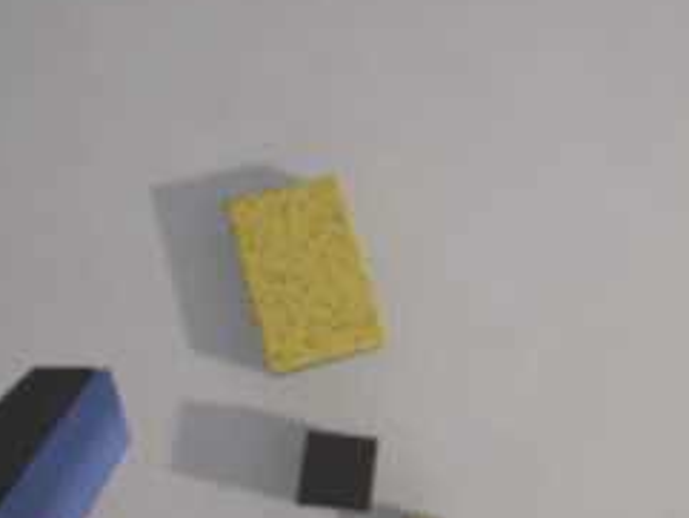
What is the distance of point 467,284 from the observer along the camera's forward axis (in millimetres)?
412

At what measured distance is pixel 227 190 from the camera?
1.388ft

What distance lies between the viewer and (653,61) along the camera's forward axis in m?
0.46

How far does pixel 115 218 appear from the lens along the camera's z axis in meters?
0.41

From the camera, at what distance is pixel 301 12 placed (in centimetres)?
46.0

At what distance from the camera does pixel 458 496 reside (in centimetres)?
37.6

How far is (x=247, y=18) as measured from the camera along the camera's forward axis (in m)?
0.46

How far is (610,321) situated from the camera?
40.8cm

